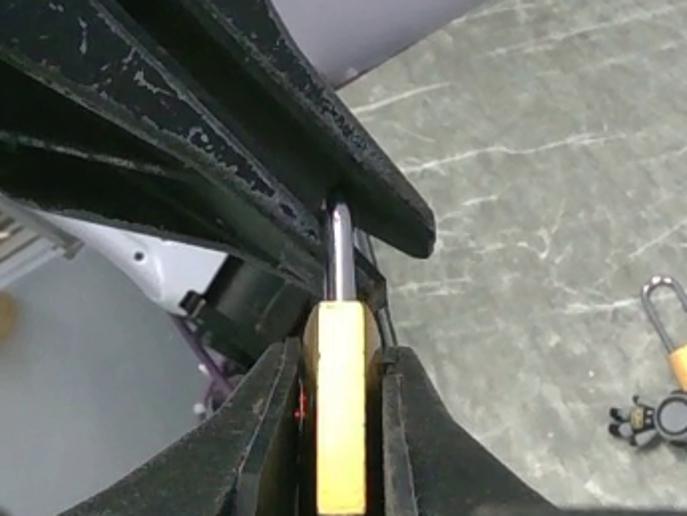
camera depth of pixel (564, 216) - 0.582 meters
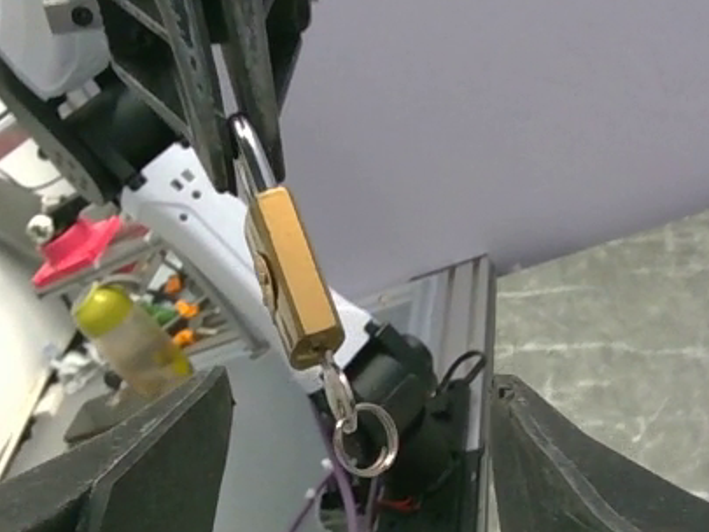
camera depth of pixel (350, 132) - 0.777 meters
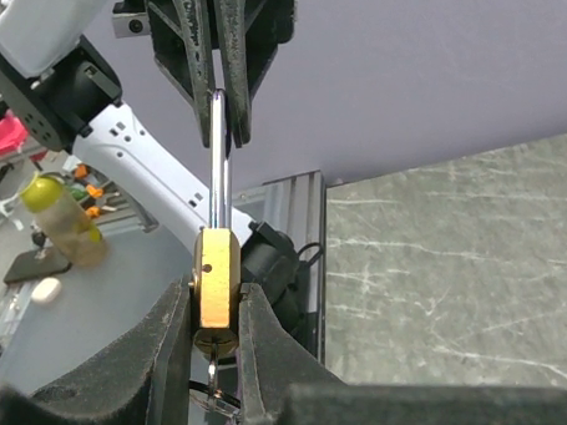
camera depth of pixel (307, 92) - 0.767 meters
